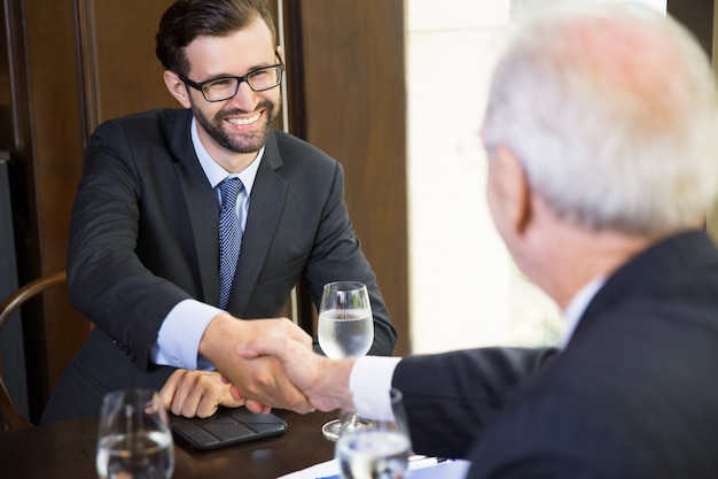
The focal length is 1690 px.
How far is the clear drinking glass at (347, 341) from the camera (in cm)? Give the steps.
Endpoints: (334, 282), (334, 441)
Actual span ~ 19.7 cm
Span in pixels = 441 - 282 = 159 px
Depth = focal length * actual span / span in pixels = 1690 * 19.7 / 159 = 209.4 cm
